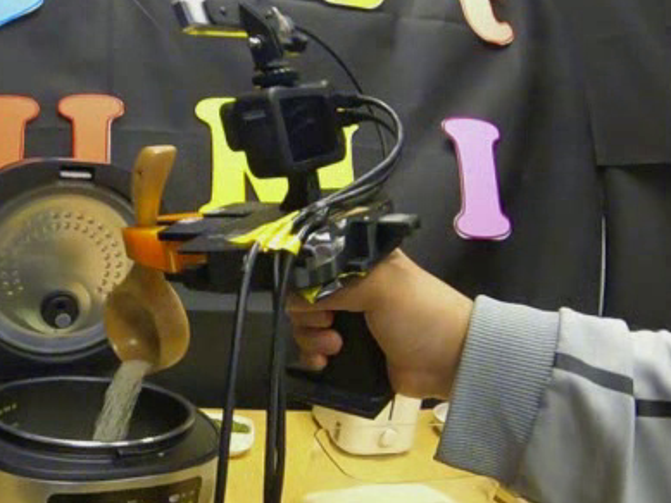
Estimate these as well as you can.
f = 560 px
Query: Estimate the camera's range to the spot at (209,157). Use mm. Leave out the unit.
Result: 1044
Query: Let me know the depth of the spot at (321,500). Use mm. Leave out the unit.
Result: 547
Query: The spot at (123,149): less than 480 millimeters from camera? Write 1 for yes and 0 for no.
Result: 0
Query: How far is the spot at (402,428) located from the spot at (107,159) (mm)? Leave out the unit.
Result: 742
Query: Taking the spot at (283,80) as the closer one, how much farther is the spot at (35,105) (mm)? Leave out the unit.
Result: 587
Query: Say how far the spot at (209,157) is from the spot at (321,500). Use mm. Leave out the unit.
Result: 747
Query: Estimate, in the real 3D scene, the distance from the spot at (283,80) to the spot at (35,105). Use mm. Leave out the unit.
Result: 816
